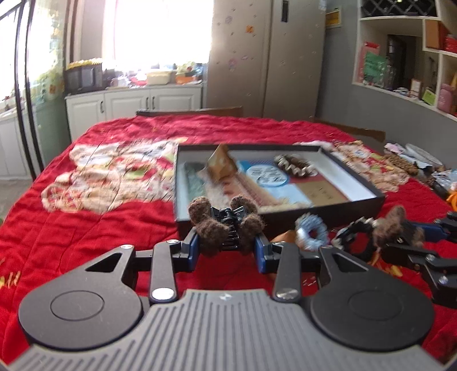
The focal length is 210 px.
I'm about to grab the brown triangular packet at (221, 165). How wide is it? In cm, please. Answer in a sentence.
Answer:
The brown triangular packet at (221, 165) has a width of 4.6 cm.
How far away does the red patterned cloth at (94, 205) sit from the point where this was shot? In cm, please. Answer in a sentence.
Answer:
From the lens, the red patterned cloth at (94, 205) is about 27.3 cm away.
Give me the direct distance from the black tray at (380, 197) to the brown triangular packet at (221, 165). In cm, please. Answer in a sentence.
Answer:
Between the black tray at (380, 197) and the brown triangular packet at (221, 165), the distance is 26.1 cm.
Estimate how far from the lens the brown triangular packet at (221, 165) is. In cm, please. Answer in a sentence.
Answer:
The depth at the brown triangular packet at (221, 165) is 33.9 cm.
